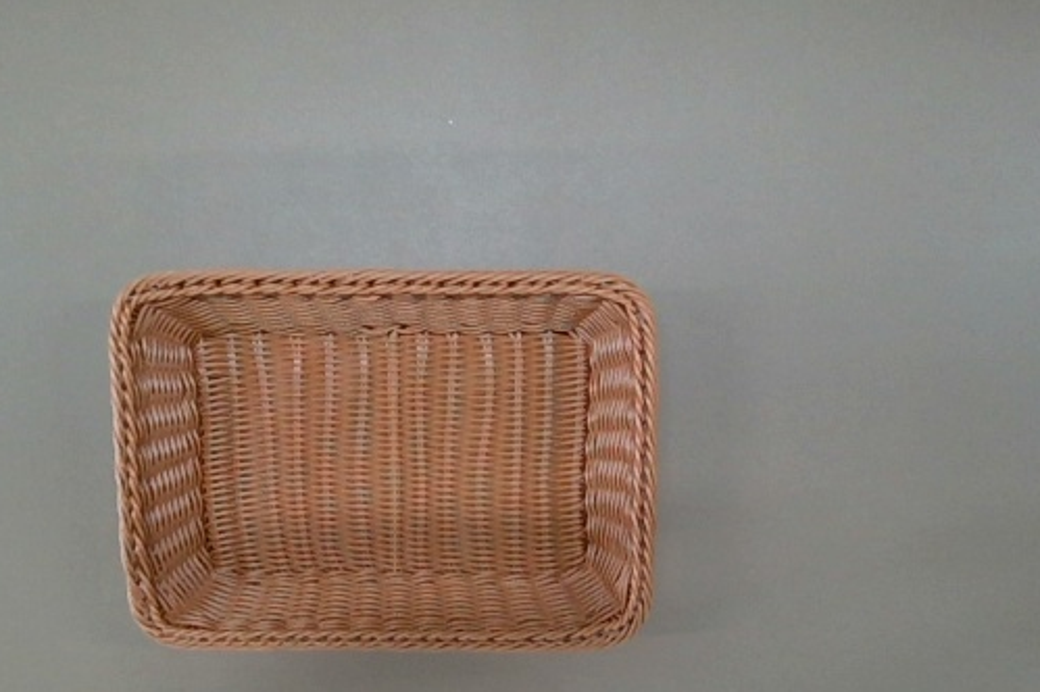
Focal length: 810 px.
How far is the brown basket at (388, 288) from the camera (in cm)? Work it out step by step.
Physical span ≈ 34.5 cm
Edges: (115, 460), (655, 460)
Apparent span = 655 − 115 = 540 px
Depth = focal length × physical span ÷ apparent span = 810 × 34.5 ÷ 540 = 51.8 cm
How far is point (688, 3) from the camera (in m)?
0.540
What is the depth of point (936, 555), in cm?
59.0
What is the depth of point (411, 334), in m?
0.563
